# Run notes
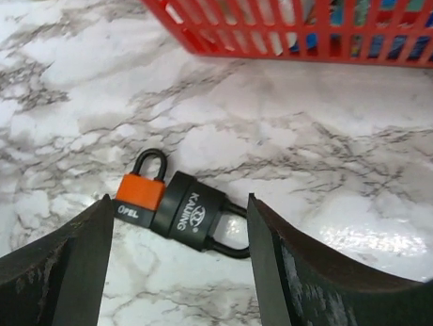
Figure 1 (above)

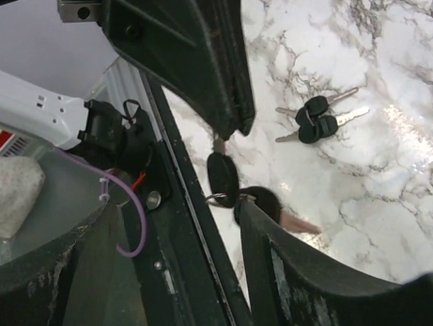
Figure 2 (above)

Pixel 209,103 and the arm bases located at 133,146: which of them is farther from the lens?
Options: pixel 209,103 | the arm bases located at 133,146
the arm bases located at 133,146
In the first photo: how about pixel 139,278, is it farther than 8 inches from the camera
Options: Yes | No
Yes
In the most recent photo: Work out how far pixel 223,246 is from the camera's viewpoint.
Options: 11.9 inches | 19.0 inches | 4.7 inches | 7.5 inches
19.0 inches
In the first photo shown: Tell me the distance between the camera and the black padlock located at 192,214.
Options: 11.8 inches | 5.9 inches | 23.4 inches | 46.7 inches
11.8 inches
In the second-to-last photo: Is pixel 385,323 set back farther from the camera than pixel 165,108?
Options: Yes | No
No
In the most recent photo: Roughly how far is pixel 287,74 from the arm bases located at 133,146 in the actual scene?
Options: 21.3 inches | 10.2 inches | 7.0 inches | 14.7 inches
10.2 inches
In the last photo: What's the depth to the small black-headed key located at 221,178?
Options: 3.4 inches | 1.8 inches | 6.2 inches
6.2 inches
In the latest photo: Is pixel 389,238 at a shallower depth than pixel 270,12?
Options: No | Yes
Yes
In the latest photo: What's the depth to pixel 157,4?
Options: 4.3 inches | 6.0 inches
6.0 inches
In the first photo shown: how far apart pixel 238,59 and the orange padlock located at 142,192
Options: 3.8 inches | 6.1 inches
6.1 inches
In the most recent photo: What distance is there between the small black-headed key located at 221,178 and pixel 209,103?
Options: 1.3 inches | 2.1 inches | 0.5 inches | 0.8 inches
1.3 inches
